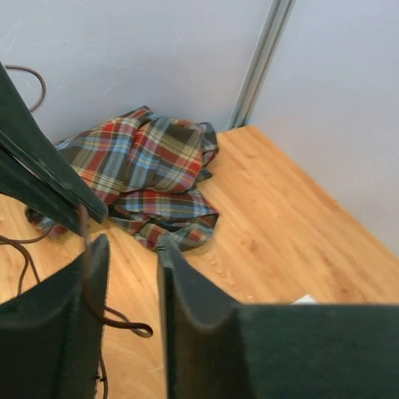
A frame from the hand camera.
Operator: Would moving the gripper 0.72m in its pointing direction leave it still before the plaid cloth near (149,175)? True or false?
Robot: False.
